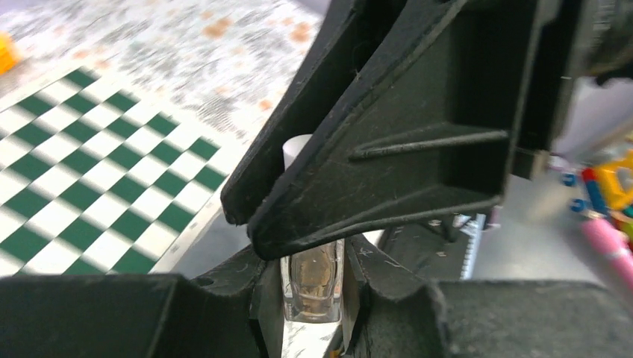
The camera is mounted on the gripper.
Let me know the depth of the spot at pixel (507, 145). It's roughly 90 millimetres from the lens.
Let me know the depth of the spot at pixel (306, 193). It's roughly 81 millimetres from the lens.
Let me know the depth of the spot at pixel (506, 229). It's roughly 568 millimetres from the lens.
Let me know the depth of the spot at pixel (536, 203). It's roughly 625 millimetres from the lens.
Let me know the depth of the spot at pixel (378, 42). It's roughly 109 millimetres from the lens.
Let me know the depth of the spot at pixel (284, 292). It's roughly 106 millimetres from the lens.
